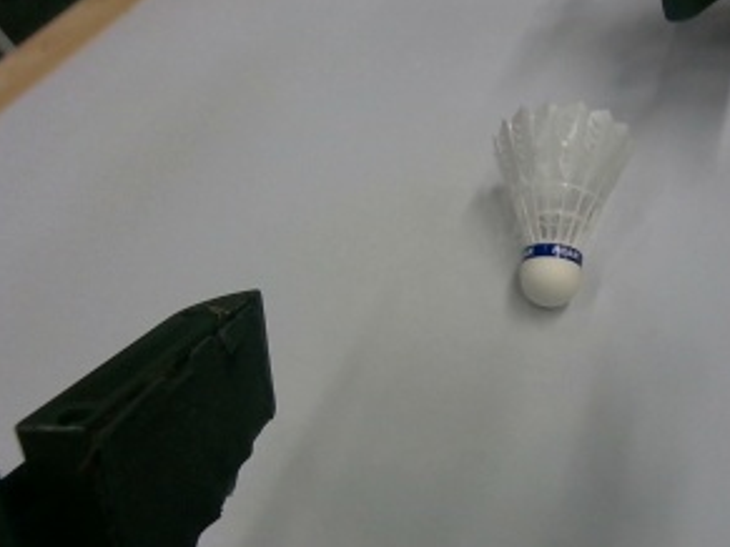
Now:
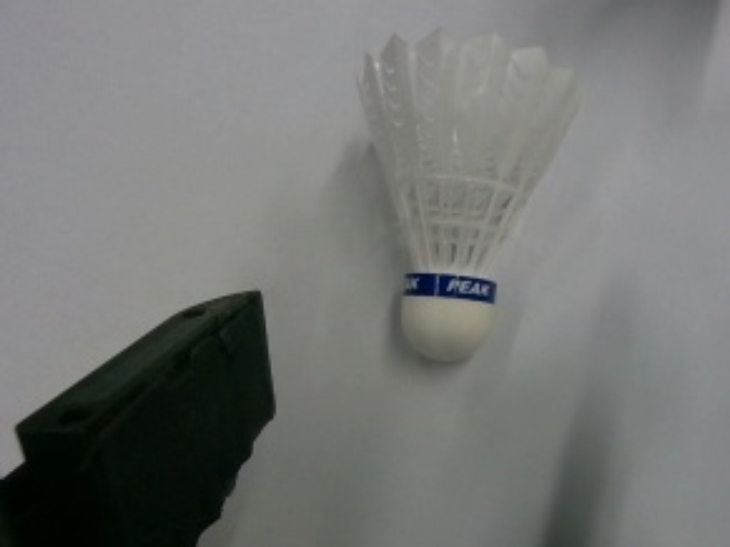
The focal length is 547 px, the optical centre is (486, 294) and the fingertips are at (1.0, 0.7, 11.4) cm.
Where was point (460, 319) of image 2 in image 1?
[559, 274]
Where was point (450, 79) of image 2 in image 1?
[554, 127]
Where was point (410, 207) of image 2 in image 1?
[527, 206]
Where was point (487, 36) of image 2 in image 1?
[577, 103]
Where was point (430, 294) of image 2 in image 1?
[541, 255]
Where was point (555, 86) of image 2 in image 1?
[617, 133]
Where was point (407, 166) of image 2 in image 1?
[527, 181]
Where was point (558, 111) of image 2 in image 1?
[620, 149]
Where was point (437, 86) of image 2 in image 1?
[547, 132]
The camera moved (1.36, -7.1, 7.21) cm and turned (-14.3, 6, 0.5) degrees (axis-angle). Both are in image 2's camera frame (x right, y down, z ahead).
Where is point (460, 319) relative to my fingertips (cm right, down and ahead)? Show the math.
Same point in image 1: (559, 274)
Lens distortion: small
With the camera's turn undone = (559, 274) rotated by (14.3, -6, -0.5) degrees = (502, 133)
Shift in y = 133 − 319 = -186 px
Pixels from centre = 133 − 294 = -161 px
Depth = (focal length × move down − pixels from centre × move ahead) / shift = (547 × (-7.1) − (-161) × 7.21) / (-186) = (-3883.7 − (-1160.81)) / (-186) = -2722.89 / (-186) = 14.6 cm
Right of the camera = (x − centre x) × depth / focal length = (460 − 486) × 14.6 / 547 = -0.7 cm
Down from the camera = (y − centre y) × depth / focal length = (319 − 294) × 14.6 / 547 = 0.7 cm
Offset = (right, down, depth) − fingertips = (-0.7, 0.7, 14.6) − (1.0, 0.7, 11.4) = (-1.7, 0.0, 3.2) cm
Would the fingertips close on that exact spot? no
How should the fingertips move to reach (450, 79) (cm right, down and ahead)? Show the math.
Same point in image 1: (554, 127)
Lens distortion: small
With the camera's turn undone = (554, 127) rotated by (14.3, -6, -0.5) degrees = (498, -37)
Shift in y = -37 − 79 = -116 px
Pixels from centre = -37 − 294 = -331 px
Depth = (focal length × move down − pixels from centre × move ahead) / shift = (547 × (-7.1) − (-331) × 7.21) / (-116) = (-3883.7 − (-2386.51)) / (-116) = -1497.19 / (-116) = 12.9 cm
Right of the camera = (x − centre x) × depth / focal length = (450 − 486) × 12.9 / 547 = -0.8 cm
Down from the camera = (y − centre y) × depth / focal length = (79 − 294) × 12.9 / 547 = -5.1 cm
Offset = (right, down, depth) − fingertips = (-0.8, -5.1, 12.9) − (1.0, 0.7, 11.4) = (-1.8, -5.8, 1.5) cm
Would the fingertips close on that exact spot? no
